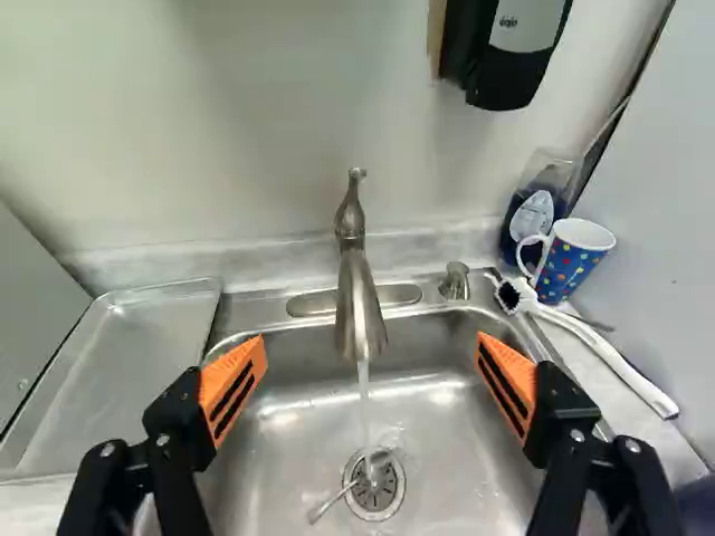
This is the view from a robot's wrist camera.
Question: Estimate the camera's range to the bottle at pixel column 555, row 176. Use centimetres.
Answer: About 42.1 centimetres from the camera.

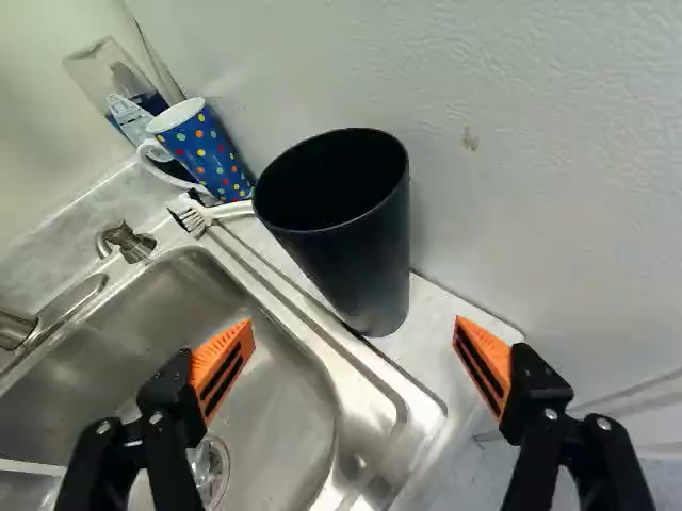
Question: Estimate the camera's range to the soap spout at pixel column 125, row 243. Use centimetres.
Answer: About 39.2 centimetres from the camera.

